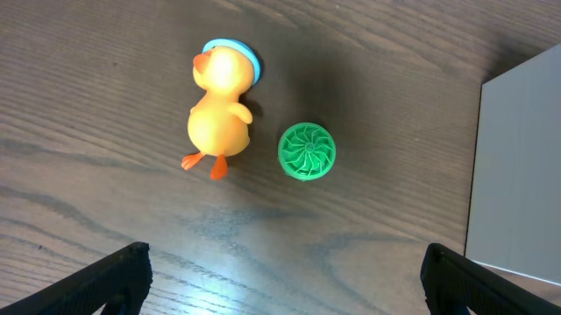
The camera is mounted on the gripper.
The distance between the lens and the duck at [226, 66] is 236 millimeters.
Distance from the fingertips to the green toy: 162 millimeters.
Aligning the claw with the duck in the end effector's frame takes 46 millimeters to the left and 37 millimeters up.
